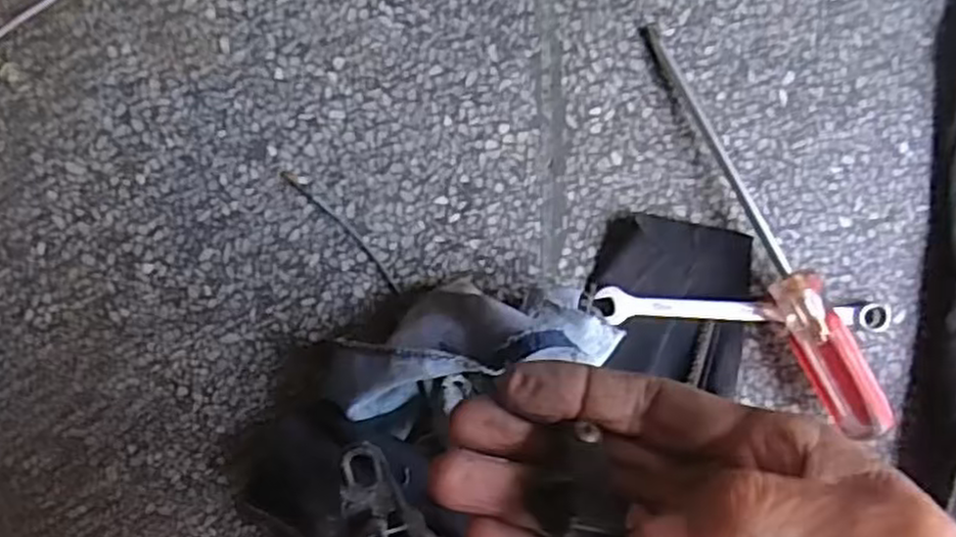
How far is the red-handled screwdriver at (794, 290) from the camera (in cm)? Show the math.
Opposite edges: (653, 23), (873, 439)
Physical size across the view ≈ 23.5 cm
Size in pixels = √((873 − 653)² + (439 − 23)²) = 471 px
Focal length ≈ 730 px
Depth = focal length × physical size ÷ size in pixels = 730 × 23.5 ÷ 471 = 36.4 cm
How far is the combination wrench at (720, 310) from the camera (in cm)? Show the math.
Opposite edges: (590, 305), (890, 323)
Physical size across the view ≈ 15.8 cm
Size in pixels = √((890 − 590)² + (323 − 305)²) = 301 px
Depth = focal length × physical size ÷ size in pixels = 730 × 15.8 ÷ 301 = 38.3 cm
